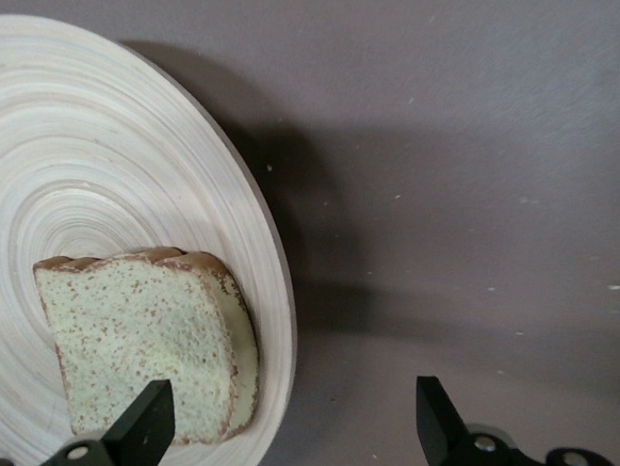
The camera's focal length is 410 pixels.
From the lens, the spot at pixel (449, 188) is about 0.201m away.
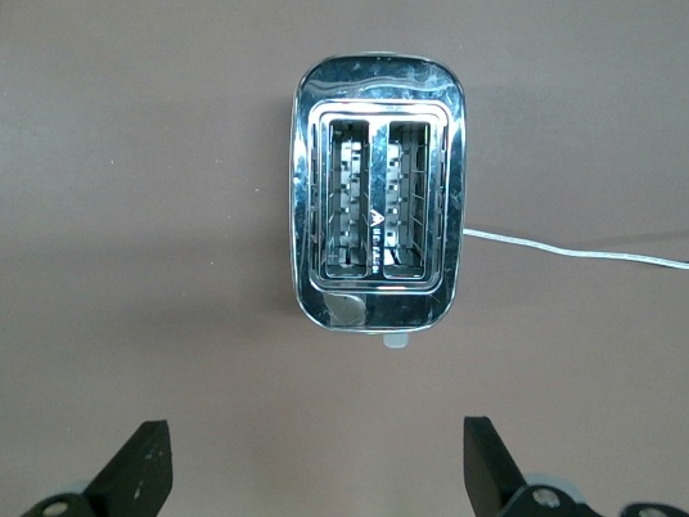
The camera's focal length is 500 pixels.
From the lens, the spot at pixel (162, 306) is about 0.643m away.
